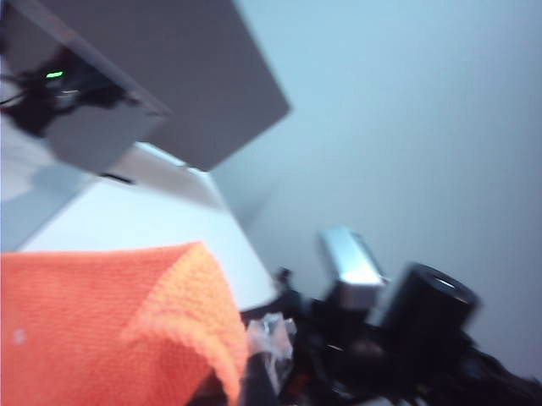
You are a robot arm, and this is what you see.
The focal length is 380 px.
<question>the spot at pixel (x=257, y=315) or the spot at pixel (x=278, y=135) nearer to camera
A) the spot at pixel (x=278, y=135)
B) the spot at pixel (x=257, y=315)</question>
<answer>B)</answer>
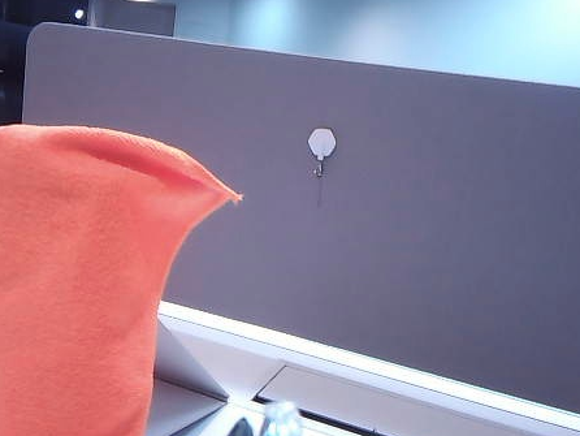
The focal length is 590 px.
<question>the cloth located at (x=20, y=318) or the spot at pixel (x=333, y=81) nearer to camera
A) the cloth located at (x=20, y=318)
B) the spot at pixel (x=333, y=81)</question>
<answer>A)</answer>
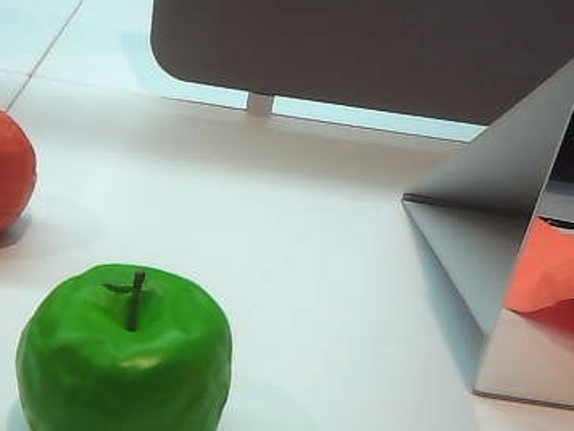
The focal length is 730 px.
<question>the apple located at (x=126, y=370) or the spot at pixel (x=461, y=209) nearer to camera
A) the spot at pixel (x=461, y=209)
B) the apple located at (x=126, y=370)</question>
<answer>B)</answer>
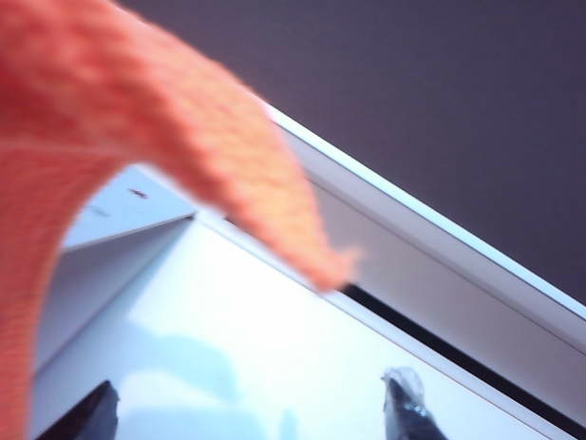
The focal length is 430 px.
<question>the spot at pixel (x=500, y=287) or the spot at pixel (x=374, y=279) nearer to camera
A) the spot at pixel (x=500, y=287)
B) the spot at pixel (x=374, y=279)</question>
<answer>B)</answer>
